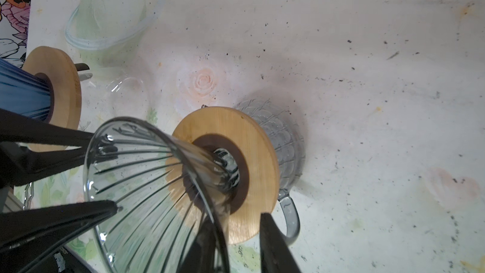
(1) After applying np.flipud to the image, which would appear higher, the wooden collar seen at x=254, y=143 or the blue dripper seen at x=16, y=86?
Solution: The wooden collar
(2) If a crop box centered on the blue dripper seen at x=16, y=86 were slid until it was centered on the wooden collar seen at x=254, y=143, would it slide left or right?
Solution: Right
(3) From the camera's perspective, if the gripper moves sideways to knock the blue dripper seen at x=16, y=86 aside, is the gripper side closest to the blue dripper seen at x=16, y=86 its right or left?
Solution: Left
